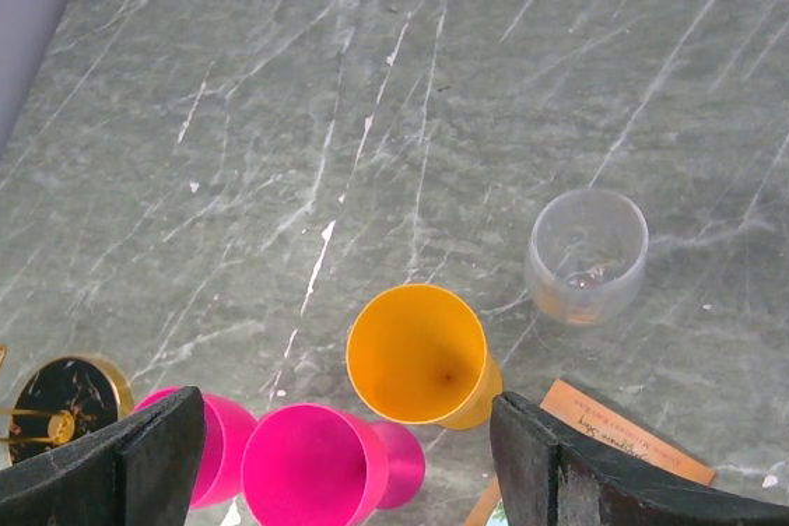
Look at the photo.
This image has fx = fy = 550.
Suppose the image is a map with north at the top. Is the orange cup near column 421, row 364 north of the pink cup near column 322, row 467? Answer in JSON.
=> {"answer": "yes"}
With respect to the orange cup near column 421, row 364, does a leftward slide of the gripper in the camera image move it toward it or away from it? Answer in JSON.
=> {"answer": "away from it"}
